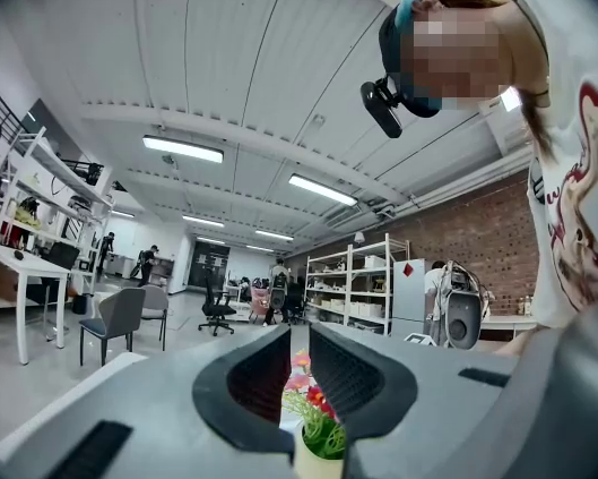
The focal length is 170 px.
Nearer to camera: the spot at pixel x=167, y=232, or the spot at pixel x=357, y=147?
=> spot at pixel x=357, y=147
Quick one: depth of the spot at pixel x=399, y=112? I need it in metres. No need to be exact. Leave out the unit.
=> 1.5
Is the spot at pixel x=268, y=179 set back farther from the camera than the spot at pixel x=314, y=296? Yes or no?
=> no
